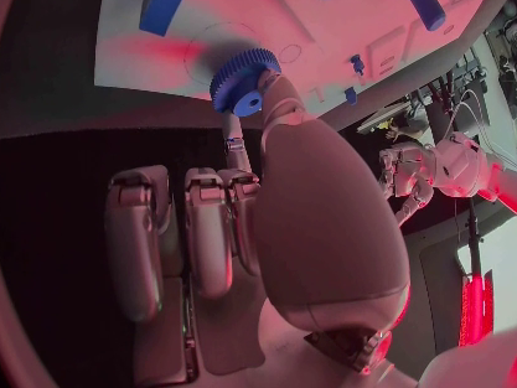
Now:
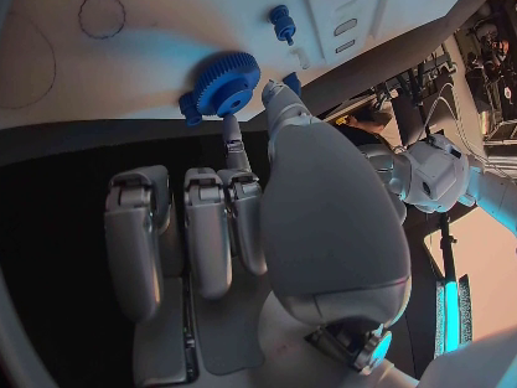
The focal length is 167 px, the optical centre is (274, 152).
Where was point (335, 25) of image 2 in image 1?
[381, 61]
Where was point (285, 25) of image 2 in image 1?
[359, 66]
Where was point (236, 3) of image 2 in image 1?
[339, 55]
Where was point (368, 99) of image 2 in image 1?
[403, 107]
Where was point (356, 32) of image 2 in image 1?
[393, 63]
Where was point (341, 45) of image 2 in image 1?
[383, 70]
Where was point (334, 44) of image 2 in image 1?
[379, 71]
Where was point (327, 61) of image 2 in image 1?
[374, 80]
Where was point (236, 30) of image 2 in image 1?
[334, 66]
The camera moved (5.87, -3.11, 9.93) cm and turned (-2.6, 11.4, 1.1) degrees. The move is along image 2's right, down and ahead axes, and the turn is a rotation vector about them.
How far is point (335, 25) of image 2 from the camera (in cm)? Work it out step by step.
Same point in image 1: (381, 61)
Lens distortion: too large to triangulate
Depth: about 11.7 cm
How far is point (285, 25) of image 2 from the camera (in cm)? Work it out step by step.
Same point in image 1: (359, 66)
Lens distortion: too large to triangulate
Depth: about 9.2 cm
